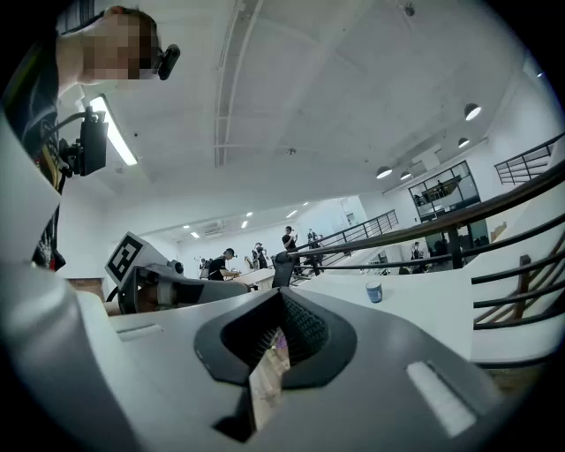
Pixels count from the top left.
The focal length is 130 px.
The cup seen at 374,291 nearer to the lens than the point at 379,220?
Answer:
yes
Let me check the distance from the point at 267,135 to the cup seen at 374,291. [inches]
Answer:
120.4 in
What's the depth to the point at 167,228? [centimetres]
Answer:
233.3 cm
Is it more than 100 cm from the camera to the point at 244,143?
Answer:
yes
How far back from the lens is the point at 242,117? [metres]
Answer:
1.951 m
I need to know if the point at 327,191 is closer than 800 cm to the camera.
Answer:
yes
